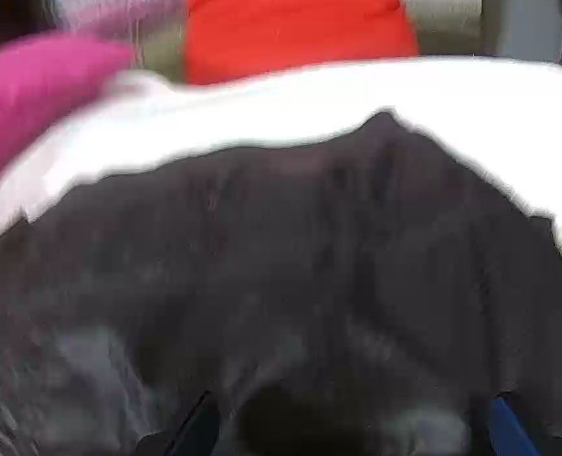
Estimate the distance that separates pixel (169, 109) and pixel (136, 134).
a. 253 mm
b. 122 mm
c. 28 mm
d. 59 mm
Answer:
d
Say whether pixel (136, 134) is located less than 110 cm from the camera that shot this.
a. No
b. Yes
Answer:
b
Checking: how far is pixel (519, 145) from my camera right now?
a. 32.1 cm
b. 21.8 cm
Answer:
a
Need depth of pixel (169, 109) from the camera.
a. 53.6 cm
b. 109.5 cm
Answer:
a
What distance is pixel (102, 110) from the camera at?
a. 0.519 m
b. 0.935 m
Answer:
a
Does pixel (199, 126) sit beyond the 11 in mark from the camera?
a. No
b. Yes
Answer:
b
